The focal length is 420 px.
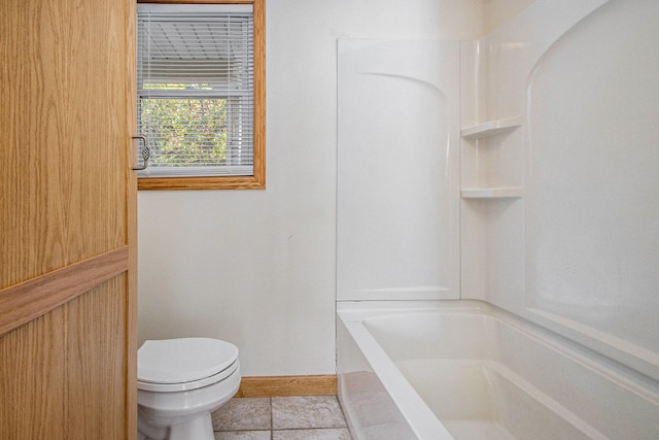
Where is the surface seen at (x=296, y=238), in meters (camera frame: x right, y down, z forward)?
(-0.18, 0.10, 2.28)

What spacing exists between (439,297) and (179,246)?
56.7 inches

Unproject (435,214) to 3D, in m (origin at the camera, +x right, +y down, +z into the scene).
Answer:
(0.59, -0.03, 2.32)

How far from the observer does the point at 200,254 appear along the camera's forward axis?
223cm

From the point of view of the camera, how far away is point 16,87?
0.64 m

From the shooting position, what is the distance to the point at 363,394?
1661mm

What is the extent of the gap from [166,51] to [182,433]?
1862 millimetres

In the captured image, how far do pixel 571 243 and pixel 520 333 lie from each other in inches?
20.0

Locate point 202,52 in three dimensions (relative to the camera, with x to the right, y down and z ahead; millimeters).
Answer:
(-686, -905, 2250)

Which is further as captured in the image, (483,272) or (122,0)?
(483,272)

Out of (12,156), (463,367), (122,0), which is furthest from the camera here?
(463,367)

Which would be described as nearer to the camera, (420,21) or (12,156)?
(12,156)

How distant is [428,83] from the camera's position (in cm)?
229

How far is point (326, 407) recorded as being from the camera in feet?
7.02

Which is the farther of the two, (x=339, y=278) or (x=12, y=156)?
(x=339, y=278)

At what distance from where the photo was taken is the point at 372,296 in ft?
7.54

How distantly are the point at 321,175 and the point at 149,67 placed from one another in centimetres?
108

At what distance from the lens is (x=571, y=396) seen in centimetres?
150

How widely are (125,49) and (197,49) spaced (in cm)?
124

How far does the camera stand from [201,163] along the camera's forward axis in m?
2.26

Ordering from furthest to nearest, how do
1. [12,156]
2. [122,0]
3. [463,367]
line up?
[463,367] → [122,0] → [12,156]

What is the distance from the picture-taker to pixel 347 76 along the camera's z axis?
2.27 m

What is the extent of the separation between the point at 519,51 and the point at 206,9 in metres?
1.60
